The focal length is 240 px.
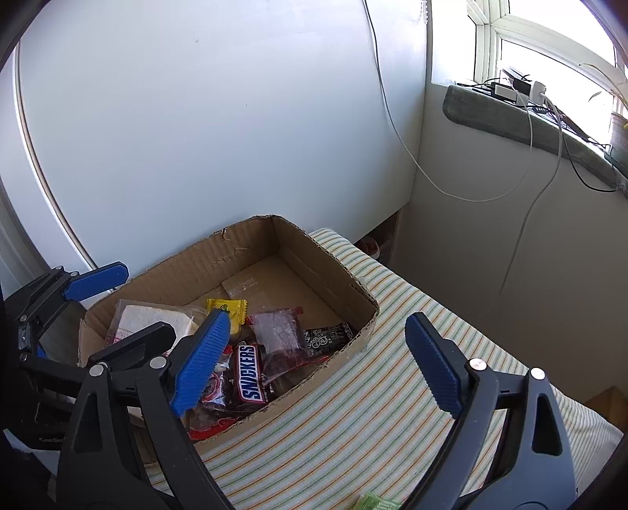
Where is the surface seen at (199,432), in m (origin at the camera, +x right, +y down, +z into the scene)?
(-0.085, 0.136, 0.124)

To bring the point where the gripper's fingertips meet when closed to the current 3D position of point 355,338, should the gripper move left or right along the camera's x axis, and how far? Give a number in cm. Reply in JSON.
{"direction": "right", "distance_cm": 2.5}

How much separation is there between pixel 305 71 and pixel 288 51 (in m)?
0.035

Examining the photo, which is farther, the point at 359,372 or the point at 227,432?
the point at 359,372

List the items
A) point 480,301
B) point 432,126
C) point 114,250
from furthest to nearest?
point 480,301
point 432,126
point 114,250

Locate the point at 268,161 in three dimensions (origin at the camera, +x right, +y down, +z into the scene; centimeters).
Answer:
(-5.3, -9.7, 25.7)

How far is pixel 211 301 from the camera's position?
0.757 ft

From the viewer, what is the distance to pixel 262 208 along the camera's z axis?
0.938 ft

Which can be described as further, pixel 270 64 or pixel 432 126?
pixel 432 126

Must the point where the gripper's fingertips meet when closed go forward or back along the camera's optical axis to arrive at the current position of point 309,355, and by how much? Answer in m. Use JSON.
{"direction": "forward", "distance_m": 0.036}

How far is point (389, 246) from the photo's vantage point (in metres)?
0.700

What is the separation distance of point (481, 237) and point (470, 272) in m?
0.106

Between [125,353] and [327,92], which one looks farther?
[327,92]

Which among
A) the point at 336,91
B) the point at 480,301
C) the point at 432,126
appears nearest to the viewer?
the point at 336,91

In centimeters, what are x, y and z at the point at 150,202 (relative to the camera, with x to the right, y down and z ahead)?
(-15.3, -4.2, 18.3)

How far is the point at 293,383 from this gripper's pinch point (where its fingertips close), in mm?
92

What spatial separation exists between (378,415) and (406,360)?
5.7 cm

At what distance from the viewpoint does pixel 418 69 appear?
34.5 cm

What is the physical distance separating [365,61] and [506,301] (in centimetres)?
58.7

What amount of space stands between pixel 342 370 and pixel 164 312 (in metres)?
0.162

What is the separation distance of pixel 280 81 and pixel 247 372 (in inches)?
10.86

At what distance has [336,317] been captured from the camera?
22.6cm

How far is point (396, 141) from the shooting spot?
1.345 ft

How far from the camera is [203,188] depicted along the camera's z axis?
218mm

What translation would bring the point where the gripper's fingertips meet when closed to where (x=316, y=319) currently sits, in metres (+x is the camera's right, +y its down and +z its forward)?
(0.000, 0.032, 0.096)

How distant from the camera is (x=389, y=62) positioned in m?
0.290

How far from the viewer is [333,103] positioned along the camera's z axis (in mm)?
272
